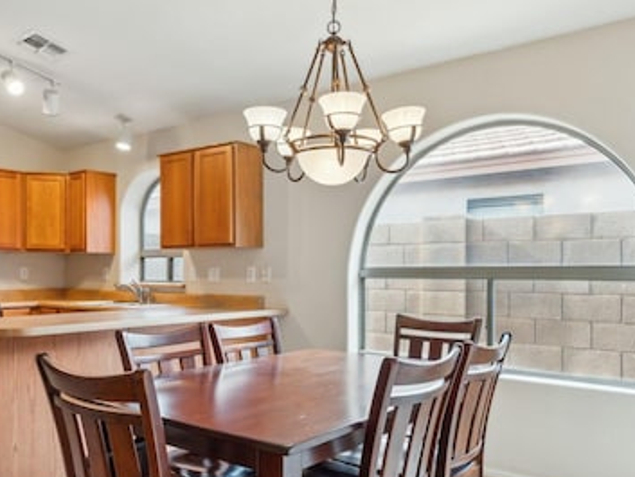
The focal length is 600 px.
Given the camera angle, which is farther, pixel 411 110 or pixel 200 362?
pixel 200 362

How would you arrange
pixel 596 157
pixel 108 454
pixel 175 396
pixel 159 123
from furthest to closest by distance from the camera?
pixel 159 123 > pixel 596 157 > pixel 175 396 > pixel 108 454

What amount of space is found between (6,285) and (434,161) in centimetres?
429

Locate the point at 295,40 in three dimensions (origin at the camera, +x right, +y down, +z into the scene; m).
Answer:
(-0.14, -1.17, 3.64)

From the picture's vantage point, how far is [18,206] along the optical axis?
18.0 ft

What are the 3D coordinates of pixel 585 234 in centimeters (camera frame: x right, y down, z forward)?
(145, -1, 338)

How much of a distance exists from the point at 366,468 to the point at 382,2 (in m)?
2.42

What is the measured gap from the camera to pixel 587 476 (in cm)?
311

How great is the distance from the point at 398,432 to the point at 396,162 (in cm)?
251

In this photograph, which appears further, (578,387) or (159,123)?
(159,123)

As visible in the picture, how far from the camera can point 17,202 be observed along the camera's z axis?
546 cm

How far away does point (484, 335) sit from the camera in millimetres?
3692

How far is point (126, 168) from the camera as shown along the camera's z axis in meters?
5.54

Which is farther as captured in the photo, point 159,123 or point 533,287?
point 159,123

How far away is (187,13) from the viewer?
3.50 meters

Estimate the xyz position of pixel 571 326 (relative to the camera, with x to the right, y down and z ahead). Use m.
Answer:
(1.39, 0.50, 3.38)

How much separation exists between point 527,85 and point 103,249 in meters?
3.95

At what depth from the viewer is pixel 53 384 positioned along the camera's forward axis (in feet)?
4.69

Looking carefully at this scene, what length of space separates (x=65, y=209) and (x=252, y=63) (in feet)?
8.94

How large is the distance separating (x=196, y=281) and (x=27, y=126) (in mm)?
2367

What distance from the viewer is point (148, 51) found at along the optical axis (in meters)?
3.97

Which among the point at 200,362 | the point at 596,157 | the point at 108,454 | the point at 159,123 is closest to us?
the point at 108,454

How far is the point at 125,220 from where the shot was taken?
18.5 feet
